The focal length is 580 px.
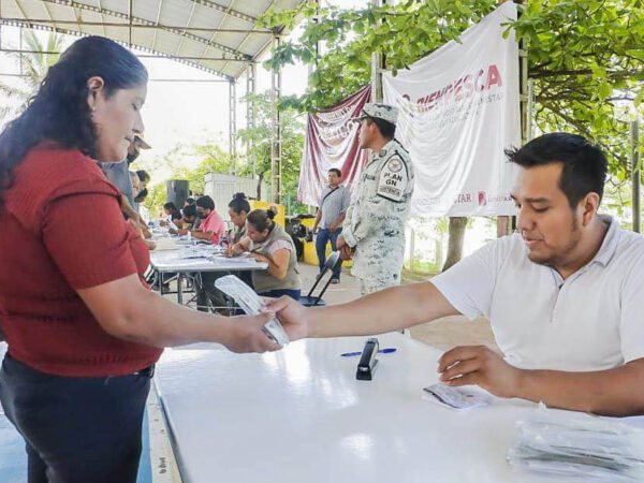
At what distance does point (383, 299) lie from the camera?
62.9 inches

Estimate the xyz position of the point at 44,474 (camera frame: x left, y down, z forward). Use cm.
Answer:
(57, 48, 121)

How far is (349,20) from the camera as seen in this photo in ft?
16.6

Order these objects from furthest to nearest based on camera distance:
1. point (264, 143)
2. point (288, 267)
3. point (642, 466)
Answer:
point (264, 143), point (288, 267), point (642, 466)

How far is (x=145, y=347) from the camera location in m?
1.06

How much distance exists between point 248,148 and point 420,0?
10.5 metres

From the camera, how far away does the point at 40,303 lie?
954 millimetres

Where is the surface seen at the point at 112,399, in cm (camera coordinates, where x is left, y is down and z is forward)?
(36, 27, 101)

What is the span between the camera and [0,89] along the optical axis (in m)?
20.8

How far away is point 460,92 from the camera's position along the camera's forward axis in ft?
13.2

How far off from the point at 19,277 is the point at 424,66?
4092mm

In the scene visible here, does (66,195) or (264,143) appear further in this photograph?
(264,143)

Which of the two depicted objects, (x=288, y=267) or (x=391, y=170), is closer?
(x=391, y=170)

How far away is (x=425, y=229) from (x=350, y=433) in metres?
10.0

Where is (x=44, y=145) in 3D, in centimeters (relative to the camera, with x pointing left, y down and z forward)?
(45, -16, 96)

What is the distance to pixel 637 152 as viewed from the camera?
10.1 feet

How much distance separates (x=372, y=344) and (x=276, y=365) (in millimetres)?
248

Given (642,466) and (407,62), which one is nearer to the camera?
(642,466)

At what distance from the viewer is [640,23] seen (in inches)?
126

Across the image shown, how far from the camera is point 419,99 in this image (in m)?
4.66

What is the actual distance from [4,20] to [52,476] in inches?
608

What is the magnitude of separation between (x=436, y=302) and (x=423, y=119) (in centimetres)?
328

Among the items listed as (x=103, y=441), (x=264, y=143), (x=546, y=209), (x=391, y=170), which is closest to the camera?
(x=103, y=441)
